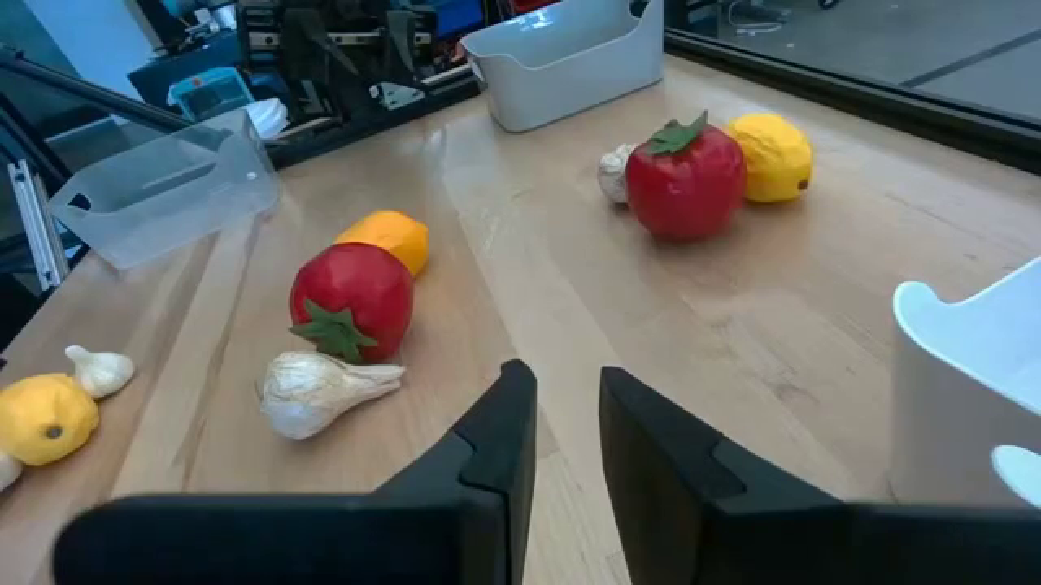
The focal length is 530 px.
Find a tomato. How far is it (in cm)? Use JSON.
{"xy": [352, 285], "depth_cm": 28.1}
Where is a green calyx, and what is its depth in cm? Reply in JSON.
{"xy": [331, 330], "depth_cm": 28.4}
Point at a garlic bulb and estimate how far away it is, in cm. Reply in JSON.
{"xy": [316, 387], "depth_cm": 25.8}
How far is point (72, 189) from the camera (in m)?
0.547
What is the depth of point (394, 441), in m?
0.261
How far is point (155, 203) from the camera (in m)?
0.517
